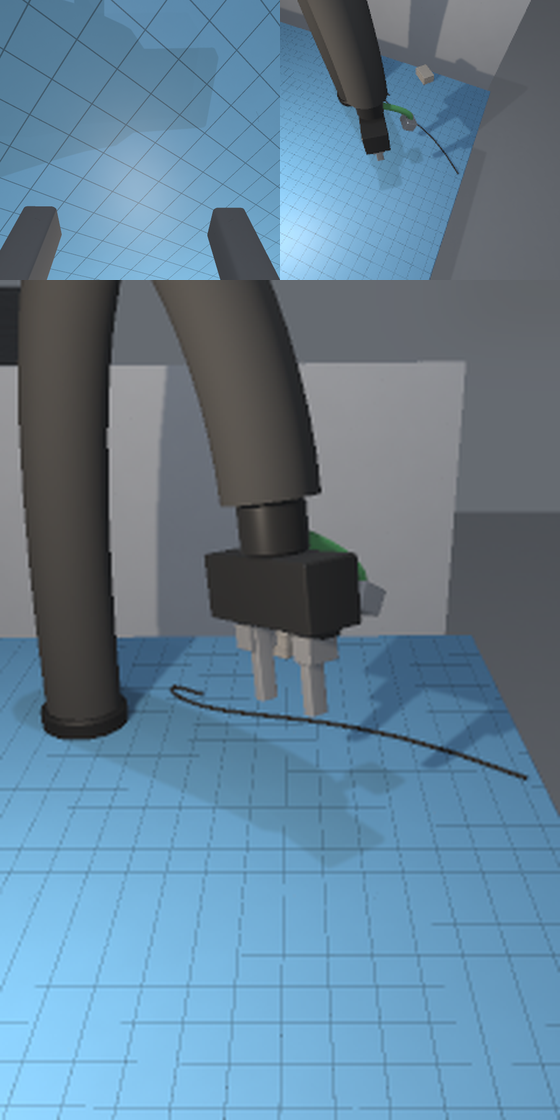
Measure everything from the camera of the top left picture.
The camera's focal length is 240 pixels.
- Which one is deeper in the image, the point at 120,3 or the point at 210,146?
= point at 210,146
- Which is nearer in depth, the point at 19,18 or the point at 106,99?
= point at 19,18
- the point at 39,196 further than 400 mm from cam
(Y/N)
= N
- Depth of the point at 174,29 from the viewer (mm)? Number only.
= 159
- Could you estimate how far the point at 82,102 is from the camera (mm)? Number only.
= 173
